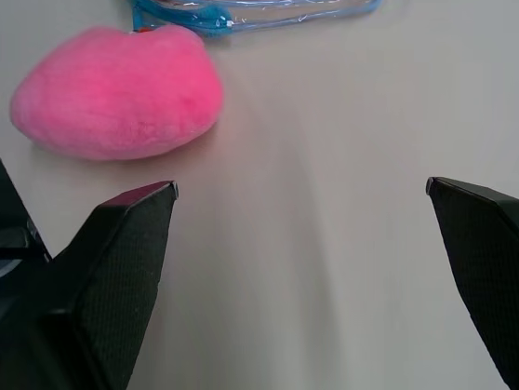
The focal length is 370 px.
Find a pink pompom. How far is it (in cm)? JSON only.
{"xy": [115, 94], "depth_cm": 15.3}
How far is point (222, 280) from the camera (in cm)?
17.9
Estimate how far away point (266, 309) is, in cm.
17.7
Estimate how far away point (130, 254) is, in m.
0.071
